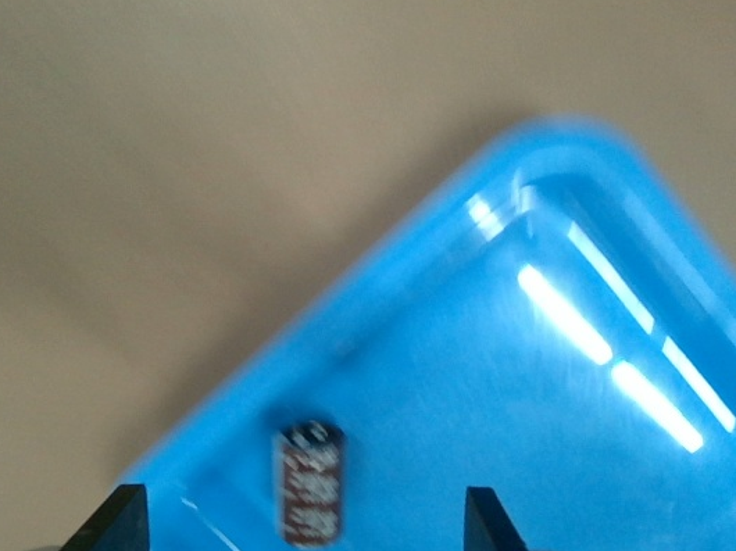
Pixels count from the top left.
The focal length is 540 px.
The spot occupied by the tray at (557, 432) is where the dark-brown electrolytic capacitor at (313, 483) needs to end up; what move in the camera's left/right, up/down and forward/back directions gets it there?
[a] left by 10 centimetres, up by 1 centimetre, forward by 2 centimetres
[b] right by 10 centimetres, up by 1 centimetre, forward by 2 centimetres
b
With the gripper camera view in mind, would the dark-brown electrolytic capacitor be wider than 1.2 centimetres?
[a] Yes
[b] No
a
